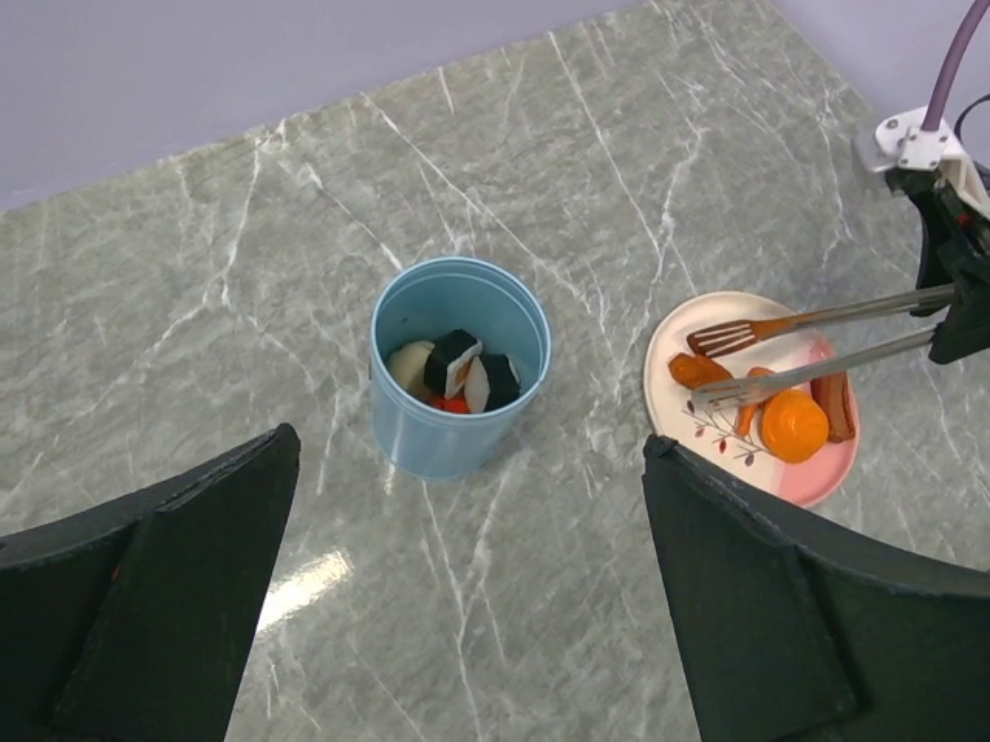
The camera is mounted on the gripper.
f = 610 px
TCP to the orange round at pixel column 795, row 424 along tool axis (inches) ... 8
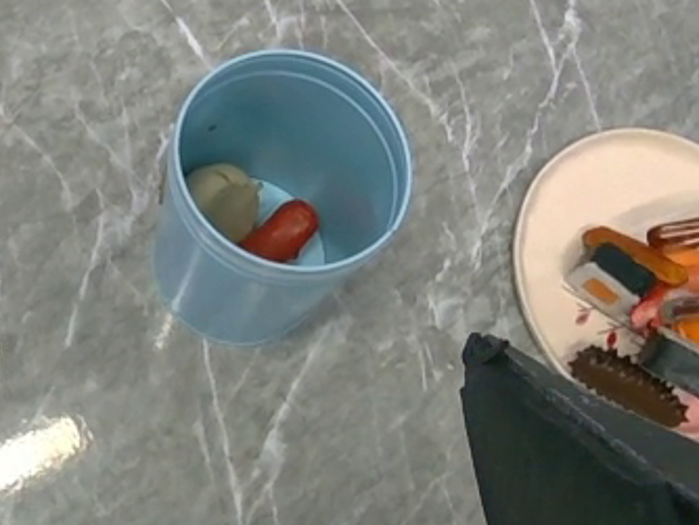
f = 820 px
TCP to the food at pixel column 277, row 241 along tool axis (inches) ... 9
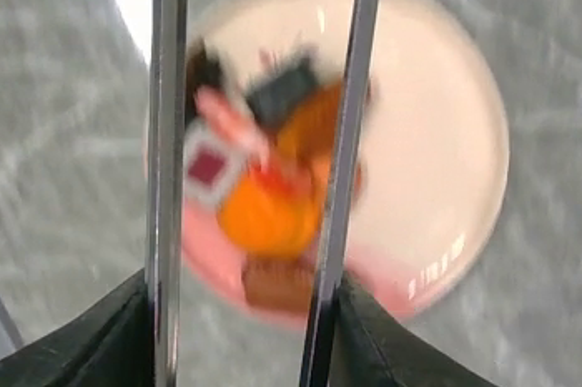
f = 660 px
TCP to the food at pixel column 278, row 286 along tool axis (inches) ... 5
